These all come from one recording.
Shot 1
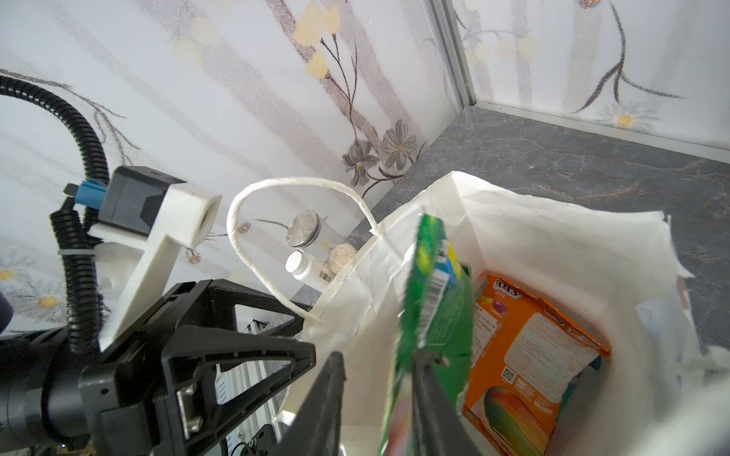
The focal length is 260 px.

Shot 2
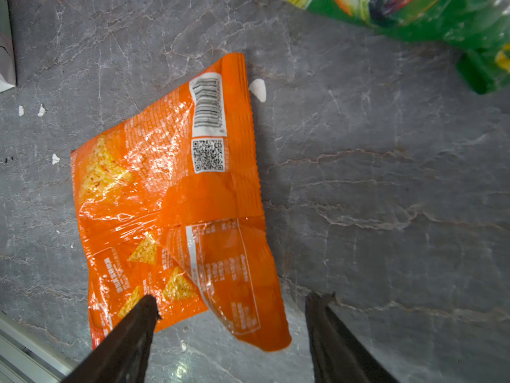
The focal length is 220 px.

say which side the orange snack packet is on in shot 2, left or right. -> left
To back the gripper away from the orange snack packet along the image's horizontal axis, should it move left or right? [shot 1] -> left
